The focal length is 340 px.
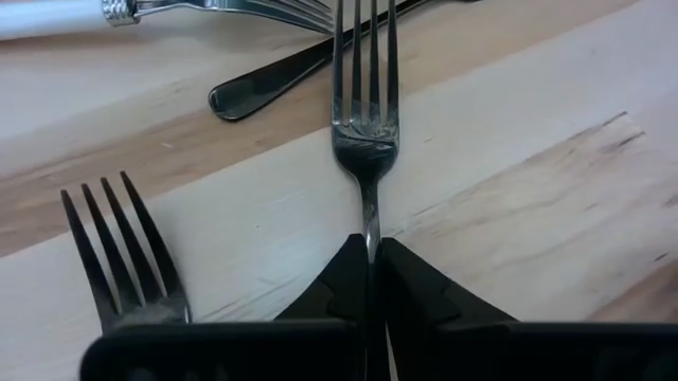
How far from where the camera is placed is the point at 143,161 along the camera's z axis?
10.3cm

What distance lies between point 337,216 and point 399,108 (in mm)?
42

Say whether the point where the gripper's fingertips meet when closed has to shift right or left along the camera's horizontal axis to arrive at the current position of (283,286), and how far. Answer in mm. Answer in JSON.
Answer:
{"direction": "left", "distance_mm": 26}

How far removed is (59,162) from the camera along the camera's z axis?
0.101m

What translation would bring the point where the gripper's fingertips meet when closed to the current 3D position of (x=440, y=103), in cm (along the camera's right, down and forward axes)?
(2.2, -4.9, 0.4)

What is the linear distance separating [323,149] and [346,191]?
0.60 inches

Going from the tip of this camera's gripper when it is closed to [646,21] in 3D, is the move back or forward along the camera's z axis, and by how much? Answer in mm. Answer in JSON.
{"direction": "forward", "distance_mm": 20}

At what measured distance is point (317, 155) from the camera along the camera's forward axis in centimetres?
10.7

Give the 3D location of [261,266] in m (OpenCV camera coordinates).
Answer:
(-0.022, 0.020, 0.094)

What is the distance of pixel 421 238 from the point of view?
0.098 meters

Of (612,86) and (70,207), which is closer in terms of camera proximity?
(70,207)

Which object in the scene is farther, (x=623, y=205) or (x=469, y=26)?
(x=469, y=26)

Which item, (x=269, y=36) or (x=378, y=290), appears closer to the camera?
(x=378, y=290)

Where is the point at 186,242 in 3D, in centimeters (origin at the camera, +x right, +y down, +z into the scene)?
(-4.4, 1.4, 9.6)

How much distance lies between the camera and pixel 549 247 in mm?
98

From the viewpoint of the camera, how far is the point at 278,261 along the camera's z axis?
9.5cm

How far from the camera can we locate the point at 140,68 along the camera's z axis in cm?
11.4

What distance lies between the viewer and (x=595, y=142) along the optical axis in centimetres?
11.1

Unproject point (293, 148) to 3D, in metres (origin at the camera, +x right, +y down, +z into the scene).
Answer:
(-0.015, -0.014, 0.107)

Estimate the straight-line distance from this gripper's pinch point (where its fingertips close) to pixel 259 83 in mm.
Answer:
67

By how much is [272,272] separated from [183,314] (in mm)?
24

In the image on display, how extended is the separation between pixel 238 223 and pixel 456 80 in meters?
0.085

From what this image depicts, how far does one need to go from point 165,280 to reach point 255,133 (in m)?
0.049

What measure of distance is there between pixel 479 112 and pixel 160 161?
0.102 m

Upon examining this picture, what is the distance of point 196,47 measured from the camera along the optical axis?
0.388 ft
